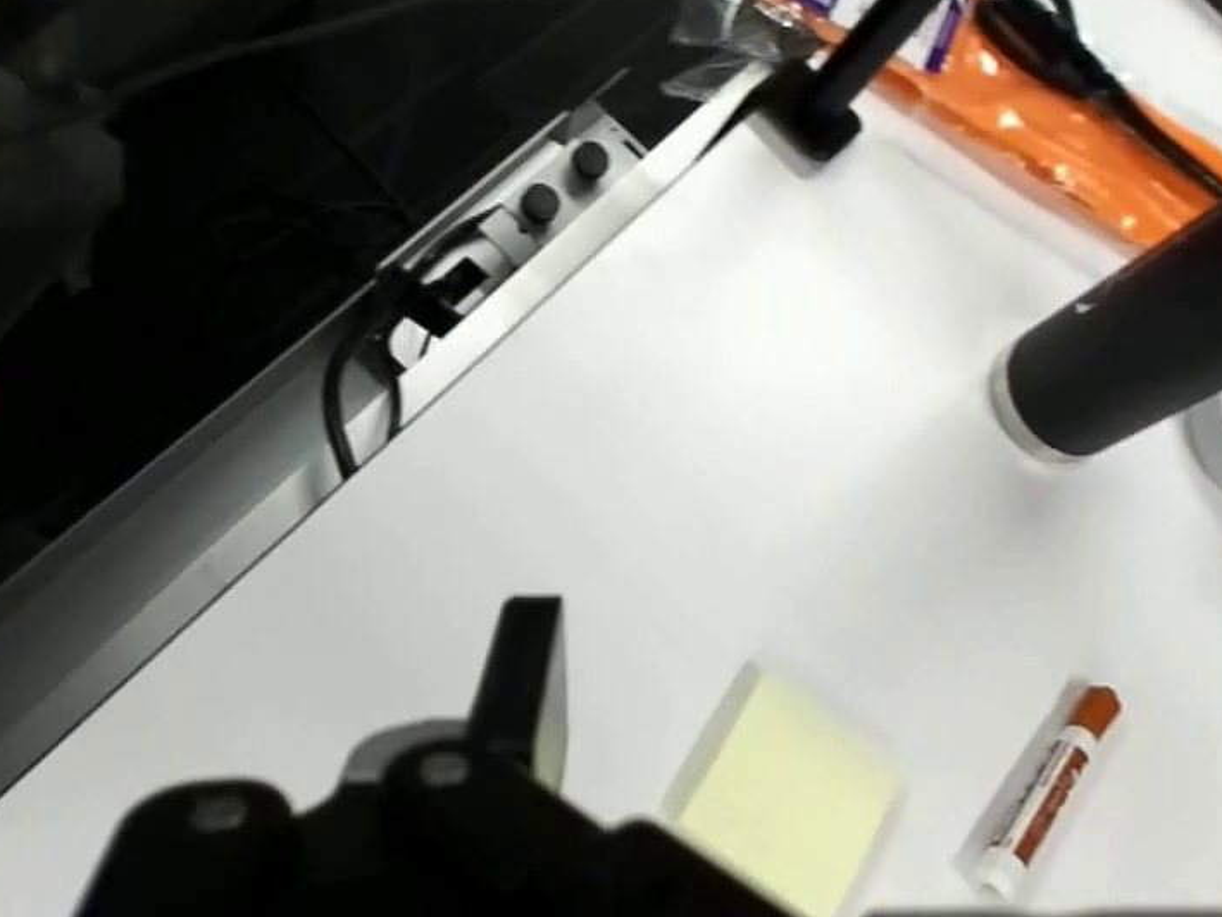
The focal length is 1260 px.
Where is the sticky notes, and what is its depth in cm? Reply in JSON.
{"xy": [790, 795], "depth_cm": 51.2}
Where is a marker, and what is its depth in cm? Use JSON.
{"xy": [1050, 786], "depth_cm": 54.9}
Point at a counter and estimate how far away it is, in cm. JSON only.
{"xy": [683, 497], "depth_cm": 54.7}
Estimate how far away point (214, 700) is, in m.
0.46
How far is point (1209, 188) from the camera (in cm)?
71.7
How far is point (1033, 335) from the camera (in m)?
0.62
